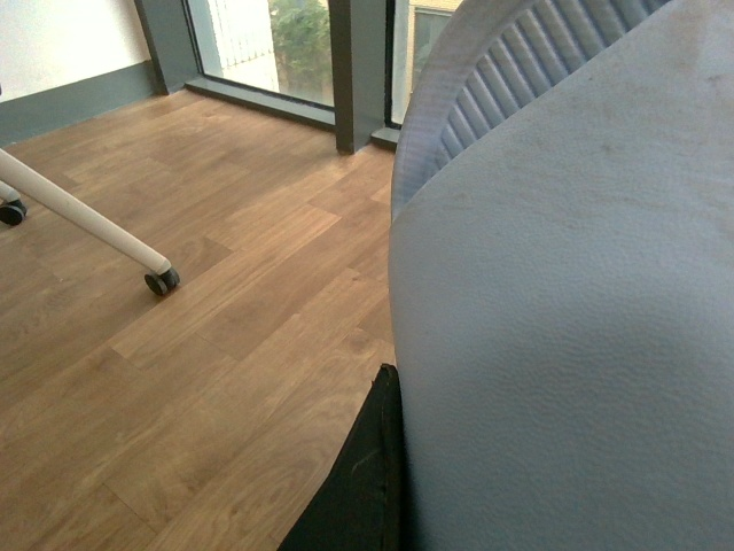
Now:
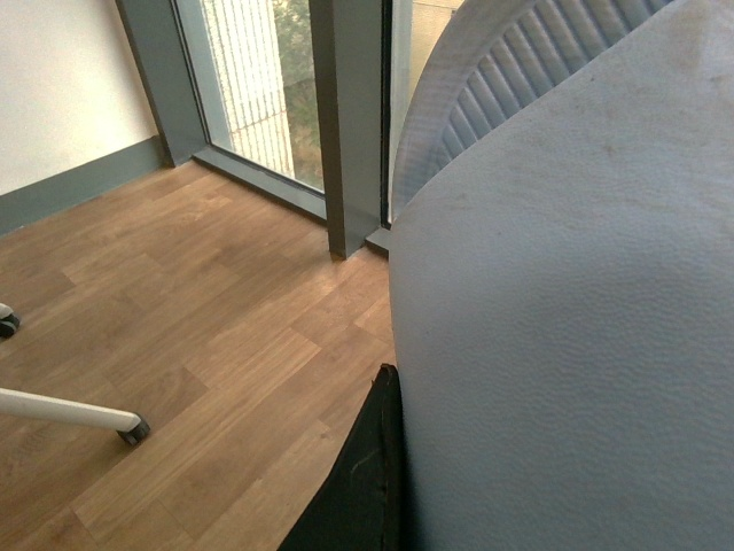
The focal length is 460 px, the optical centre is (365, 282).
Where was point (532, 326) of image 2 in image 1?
moved
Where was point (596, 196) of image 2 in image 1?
moved
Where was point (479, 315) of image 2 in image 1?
moved
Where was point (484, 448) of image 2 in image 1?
on the gripper
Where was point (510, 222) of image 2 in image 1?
moved
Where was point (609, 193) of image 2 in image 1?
moved
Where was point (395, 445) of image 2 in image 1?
on the gripper
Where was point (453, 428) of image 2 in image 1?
on the gripper
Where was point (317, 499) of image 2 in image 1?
on the gripper
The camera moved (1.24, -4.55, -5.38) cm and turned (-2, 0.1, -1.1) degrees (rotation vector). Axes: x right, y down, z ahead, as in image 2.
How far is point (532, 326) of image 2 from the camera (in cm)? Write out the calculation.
In image 1: it moved, so can't triangulate
Depth ~ 6.8 cm
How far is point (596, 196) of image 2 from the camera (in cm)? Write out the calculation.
In image 1: it moved, so can't triangulate
Depth ~ 6.6 cm
